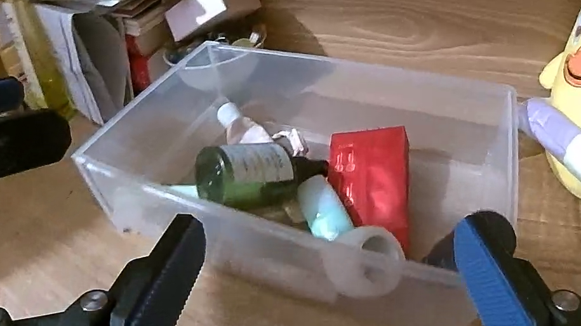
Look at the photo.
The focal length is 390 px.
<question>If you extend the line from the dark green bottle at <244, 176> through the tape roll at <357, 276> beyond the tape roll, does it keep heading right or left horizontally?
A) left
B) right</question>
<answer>B</answer>
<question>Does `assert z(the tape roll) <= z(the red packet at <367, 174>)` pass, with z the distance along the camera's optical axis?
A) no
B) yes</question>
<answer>B</answer>
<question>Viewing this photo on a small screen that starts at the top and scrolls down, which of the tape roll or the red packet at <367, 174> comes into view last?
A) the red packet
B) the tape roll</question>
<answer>B</answer>
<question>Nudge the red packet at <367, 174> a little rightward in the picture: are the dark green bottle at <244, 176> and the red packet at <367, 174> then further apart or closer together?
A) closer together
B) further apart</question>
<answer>B</answer>
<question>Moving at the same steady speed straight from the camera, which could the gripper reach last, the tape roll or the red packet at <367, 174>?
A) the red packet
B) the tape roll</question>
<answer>A</answer>
